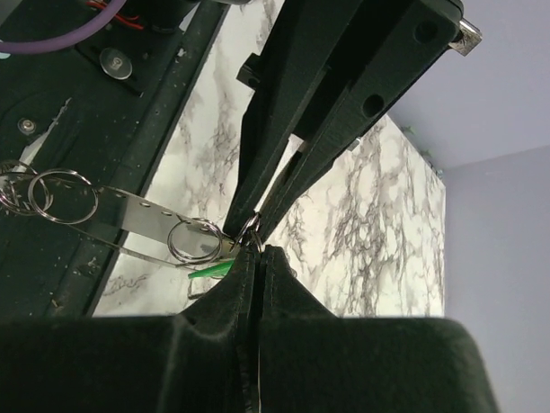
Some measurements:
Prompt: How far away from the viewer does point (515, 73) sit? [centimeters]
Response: 65.7 centimeters

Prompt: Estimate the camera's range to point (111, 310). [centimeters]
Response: 30.0 centimeters

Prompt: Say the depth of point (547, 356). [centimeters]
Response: 62.4 centimeters

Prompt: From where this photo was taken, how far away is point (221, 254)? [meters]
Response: 0.159 meters

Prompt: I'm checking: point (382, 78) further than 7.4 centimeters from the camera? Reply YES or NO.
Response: YES

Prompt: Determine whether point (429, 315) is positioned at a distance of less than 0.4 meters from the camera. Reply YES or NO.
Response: NO

